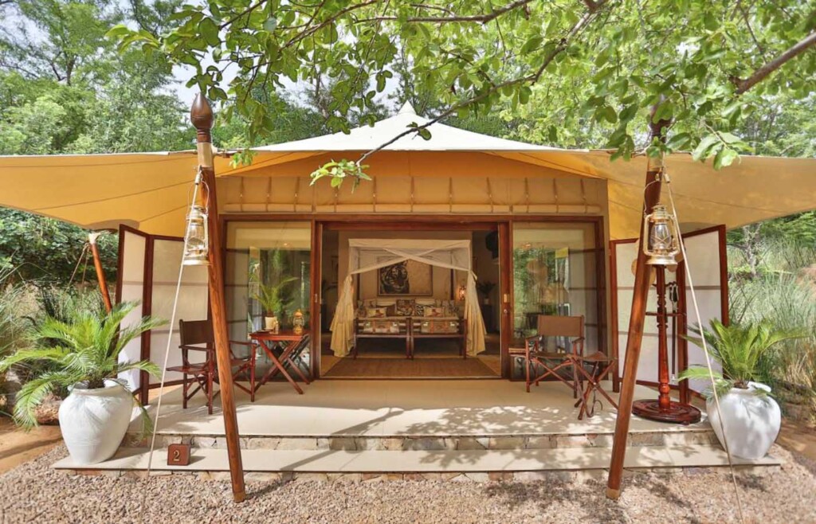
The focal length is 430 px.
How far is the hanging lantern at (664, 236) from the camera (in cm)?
240.0
